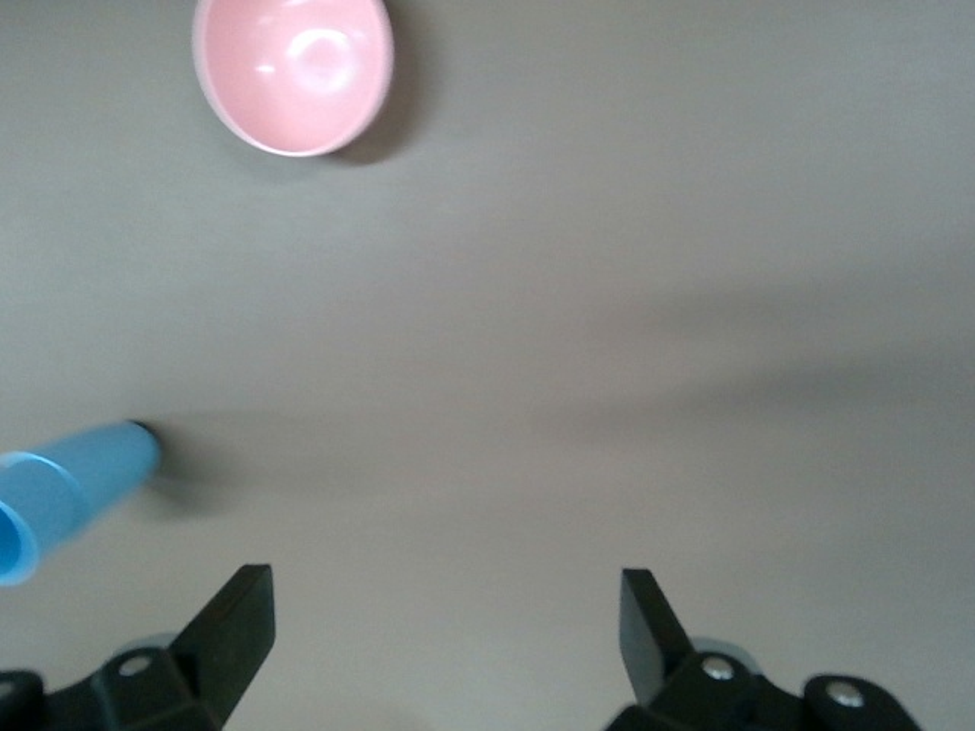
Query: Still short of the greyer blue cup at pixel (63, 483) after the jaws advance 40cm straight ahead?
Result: No
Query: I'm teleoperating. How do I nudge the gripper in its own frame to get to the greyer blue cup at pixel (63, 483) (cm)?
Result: Left by 30.2cm, down by 5.6cm and forward by 26.4cm
